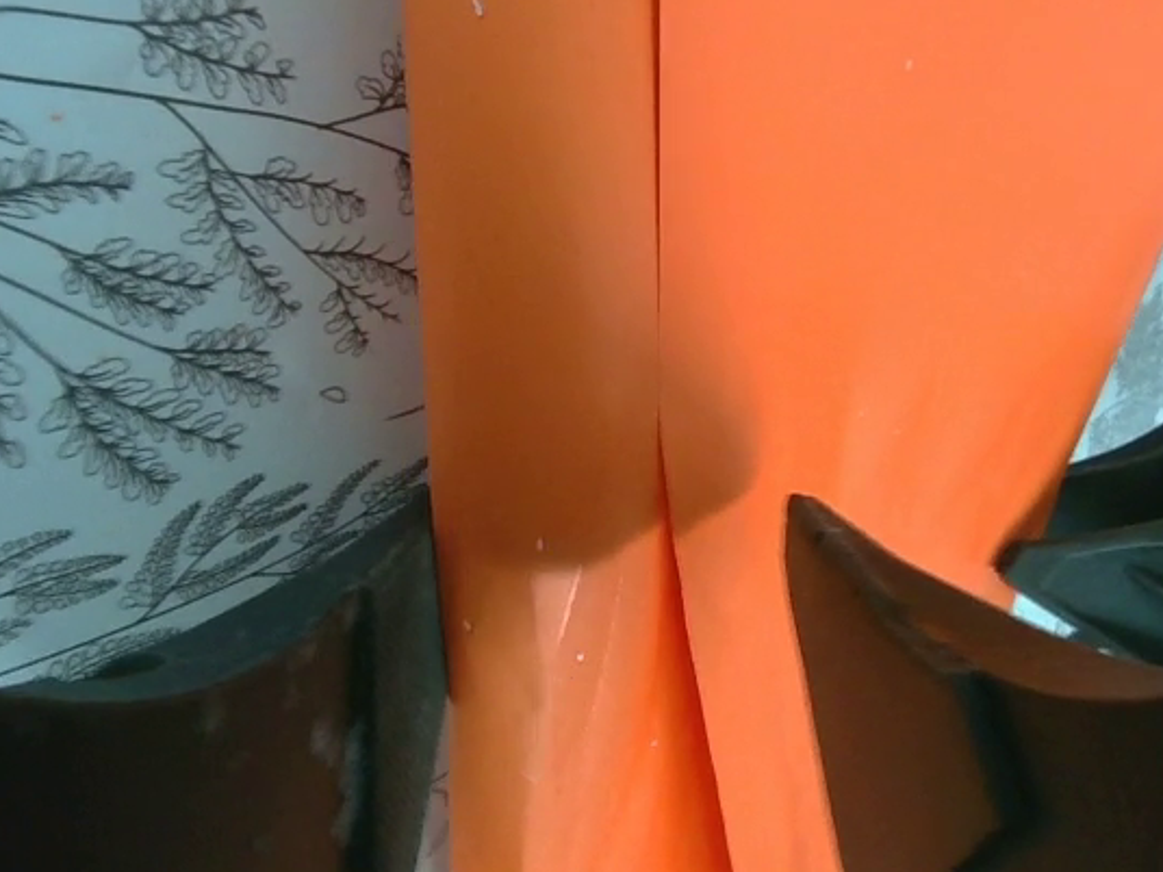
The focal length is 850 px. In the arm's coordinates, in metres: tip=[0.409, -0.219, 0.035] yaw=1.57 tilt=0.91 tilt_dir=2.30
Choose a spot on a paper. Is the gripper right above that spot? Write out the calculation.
Paper: pixel (560, 313)
Going straight down, the gripper lands at: (621, 507)
Error right in the image ≈ -0.016 m
Error up in the image ≈ 0.037 m
Image right, in the arm's axes = (cos(yaw), sin(yaw)) = (cos(1.57), sin(1.57)) = (0.001, 1.000)
Image up, in the arm's axes = (-sin(yaw), cos(yaw)) = (-1.000, 0.001)
Move = error right × image right + error up × image up = -0.016 × (0.001, 1.000) + 0.037 × (-1.000, 0.001) = (-0.037, -0.016) m
Goal = tip + move = (0.409, -0.219) + (-0.037, -0.016) = (0.372, -0.235) m
Length of the move = √((-0.037)² + (-0.016)²) = 0.040 m
Lined up (within 0.02 m)? 0.040 ≥ 0.02, so no
